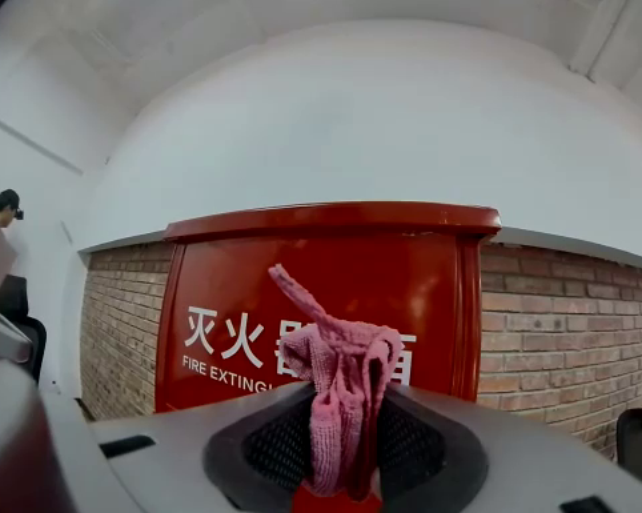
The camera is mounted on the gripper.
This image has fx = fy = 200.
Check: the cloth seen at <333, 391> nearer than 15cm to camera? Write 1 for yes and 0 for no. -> 1
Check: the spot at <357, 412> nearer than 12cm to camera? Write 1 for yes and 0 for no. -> 1
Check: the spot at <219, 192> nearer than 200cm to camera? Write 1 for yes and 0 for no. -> 1
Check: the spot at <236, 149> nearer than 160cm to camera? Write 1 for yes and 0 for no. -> 1
